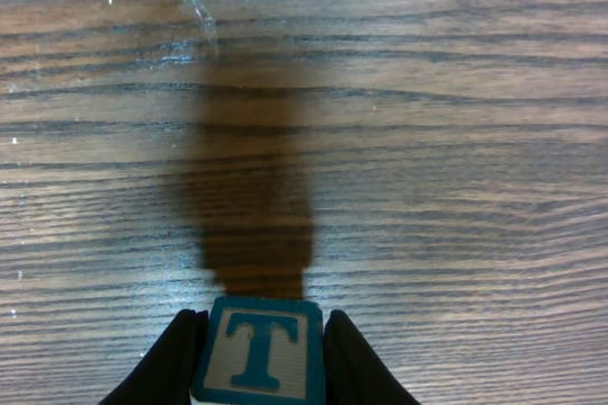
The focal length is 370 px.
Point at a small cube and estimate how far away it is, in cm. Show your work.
Location: (259, 361)
Endpoints: (204, 349), (321, 352)
Size in the image = √((321 − 204)² + (352 − 349)²) = 117 px
Physical size ≈ 2.6 cm
Depth = focal length × physical size ÷ size in the image = 370 × 2.6 ÷ 117 = 8.2 cm
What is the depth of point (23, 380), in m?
0.124
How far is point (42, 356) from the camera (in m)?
0.120
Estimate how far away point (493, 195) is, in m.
0.105
